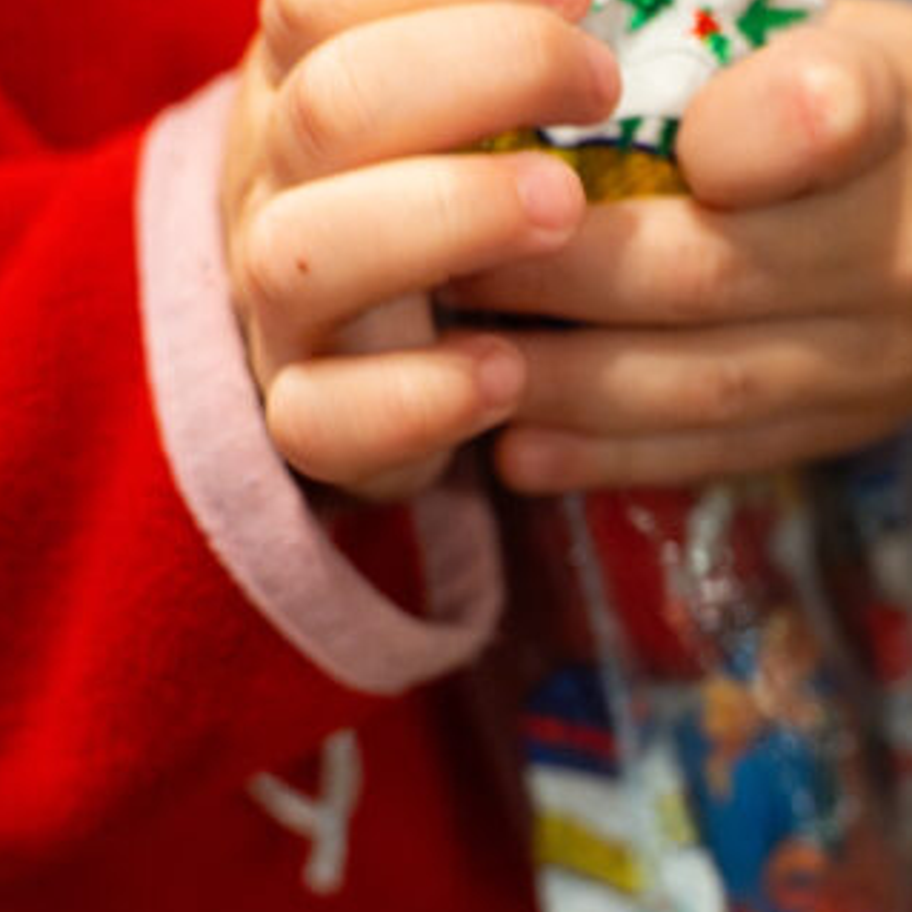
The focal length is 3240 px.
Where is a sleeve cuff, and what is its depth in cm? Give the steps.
Location: (261, 476)
Endpoints: (144, 150), (413, 687)
Span in pixels = √((413 − 144)² + (687 − 150)²) = 601 px
Physical span ≈ 6.8 cm
Depth = focal length × physical span / span in pixels = 3240 × 6.8 / 601 = 36.7 cm
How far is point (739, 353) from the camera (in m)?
0.379
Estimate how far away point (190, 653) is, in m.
0.368
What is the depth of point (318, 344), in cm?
35.6
